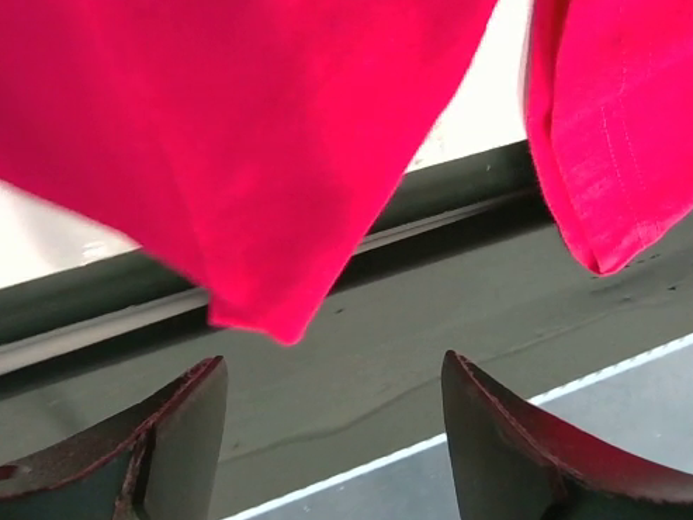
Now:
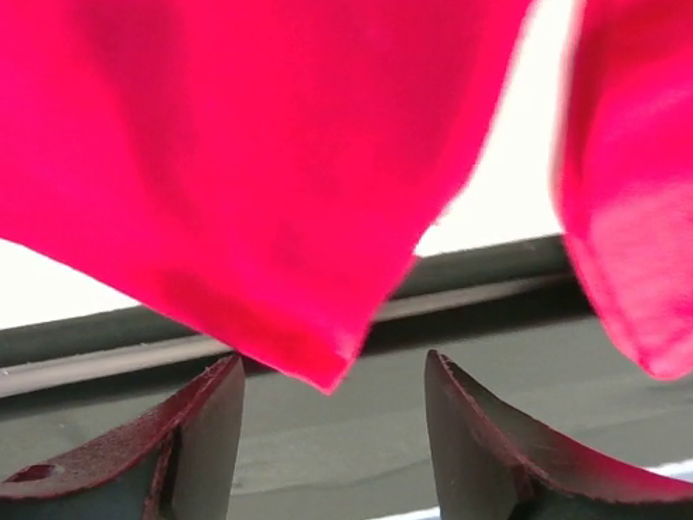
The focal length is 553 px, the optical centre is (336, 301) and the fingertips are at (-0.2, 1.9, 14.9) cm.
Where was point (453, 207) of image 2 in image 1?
[430, 136]
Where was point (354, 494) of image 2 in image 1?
[344, 439]
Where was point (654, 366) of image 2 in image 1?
[602, 263]
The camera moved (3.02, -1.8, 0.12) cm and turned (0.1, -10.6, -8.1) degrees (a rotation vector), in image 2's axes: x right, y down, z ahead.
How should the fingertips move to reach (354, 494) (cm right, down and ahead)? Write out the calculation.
In image 1: (344, 439)
Lens distortion: small
Without the rotation = (344, 439) rotated by (-0.1, 10.6, 8.1) degrees = (427, 449)
Parallax in x = 427 - 354 = 73 px
Pixels from centre = 427 - 336 = 91 px
Depth = (focal length * move right - pixels from centre * move ahead) / parallax = (553 * 3.02 - 91 * 0.12) / 73 = (1670.06 - 10.92) / 73 = 1659.14 / 73 = 22.7 cm
Right of the camera = (x - centre x) * depth / focal length = (354 - 336) * 22.7 / 553 = 0.7 cm
Down from the camera = (y - centre y) * depth / focal length = (494 - 301) * 22.7 / 553 = 7.9 cm
Offset = (right, down, depth) - fingertips = (0.7, 7.9, 22.7) - (-0.2, 1.9, 14.9) = (0.9, 6.0, 7.8) cm
Is that point where the fingertips would close? no
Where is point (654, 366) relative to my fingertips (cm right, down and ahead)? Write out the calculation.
In image 1: (602, 263)
Lens distortion: small
Without the rotation = (602, 263) rotated by (-0.1, 10.6, 8.1) degrees = (745, 310)
Parallax in x = 745 - 654 = 91 px
Pixels from centre = 745 - 336 = 409 px
Depth = (focal length * move right - pixels from centre * move ahead) / parallax = (553 * 3.02 - 409 * 0.12) / 91 = (1670.06 - 49.08) / 91 = 1620.98 / 91 = 17.8 cm
Right of the camera ~ 10.4 cm
Down from the camera ~ 2.1 cm
Offset = (right, down, depth) - fingertips = (10.4, 2.1, 17.8) - (-0.2, 1.9, 14.9) = (10.6, 0.2, 2.9) cm
Is that point where the fingertips would close? no
